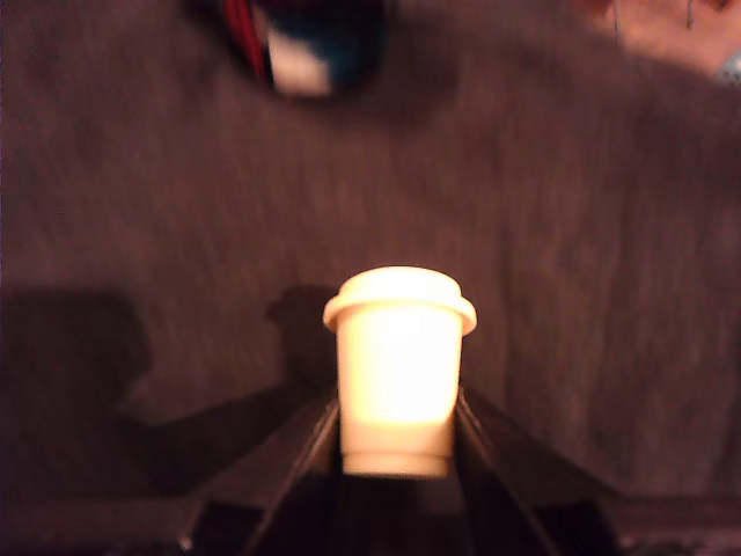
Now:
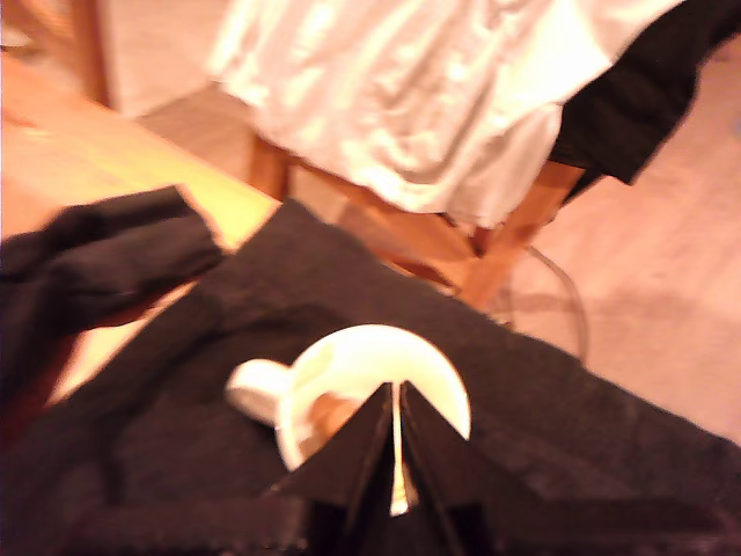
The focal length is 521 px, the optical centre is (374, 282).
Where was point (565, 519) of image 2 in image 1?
on the gripper
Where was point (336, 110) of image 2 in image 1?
out of view
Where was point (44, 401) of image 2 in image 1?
out of view
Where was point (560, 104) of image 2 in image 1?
out of view
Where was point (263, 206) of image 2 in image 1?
out of view
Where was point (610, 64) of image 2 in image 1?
out of view
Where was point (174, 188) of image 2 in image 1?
out of view
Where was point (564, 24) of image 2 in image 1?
out of view
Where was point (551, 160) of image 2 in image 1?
out of view
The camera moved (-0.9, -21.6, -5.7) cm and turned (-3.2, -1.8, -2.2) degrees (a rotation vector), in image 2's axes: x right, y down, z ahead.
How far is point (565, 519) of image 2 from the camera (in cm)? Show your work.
Match in image 1: it moves with the camera, so can't triangulate
Estimated depth ≈ 5.3 cm
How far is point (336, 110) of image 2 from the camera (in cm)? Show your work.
Match in image 1: out of view, so can't triangulate
Estimated depth ≈ 48.8 cm
